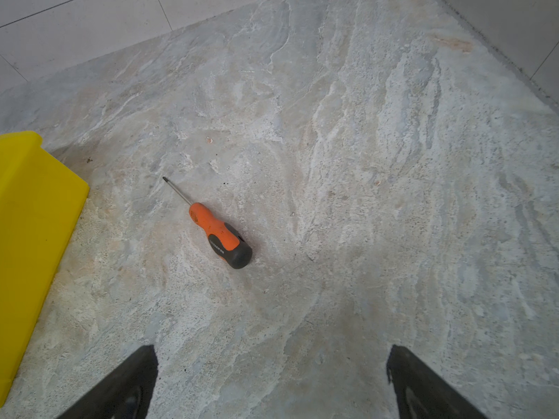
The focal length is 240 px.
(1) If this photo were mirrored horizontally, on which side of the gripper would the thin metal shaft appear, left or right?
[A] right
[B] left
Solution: [A] right
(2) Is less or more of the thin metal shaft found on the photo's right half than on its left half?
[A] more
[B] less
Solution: [B] less
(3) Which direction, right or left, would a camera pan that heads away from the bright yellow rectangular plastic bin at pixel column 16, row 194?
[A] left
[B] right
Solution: [B] right
